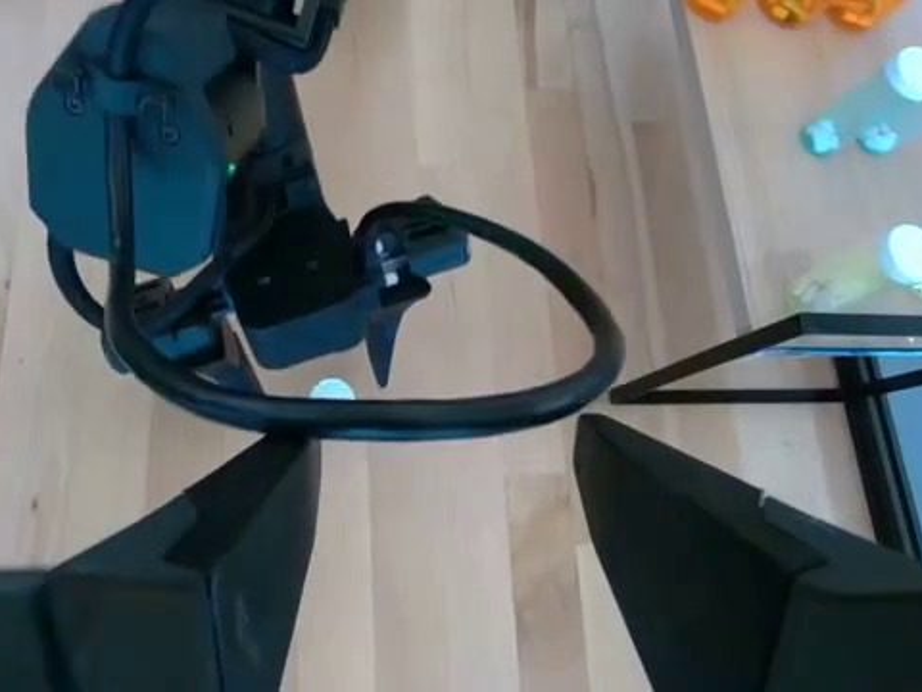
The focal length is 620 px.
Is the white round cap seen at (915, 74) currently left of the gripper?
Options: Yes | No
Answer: No
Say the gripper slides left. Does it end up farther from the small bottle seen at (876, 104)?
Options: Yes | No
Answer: Yes
